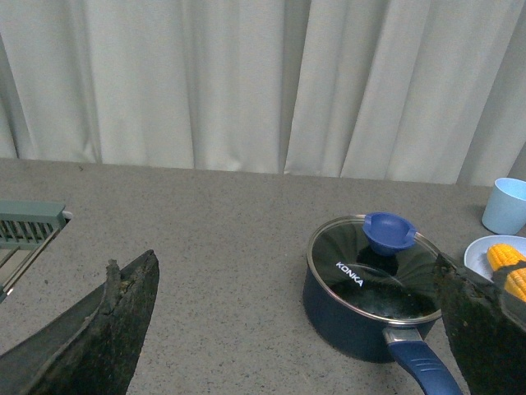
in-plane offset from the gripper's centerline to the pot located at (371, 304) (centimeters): 10.2 to the right; 19.0 down
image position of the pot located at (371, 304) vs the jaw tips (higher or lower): lower
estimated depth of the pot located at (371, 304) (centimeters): 33.4
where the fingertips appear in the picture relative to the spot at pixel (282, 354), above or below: above
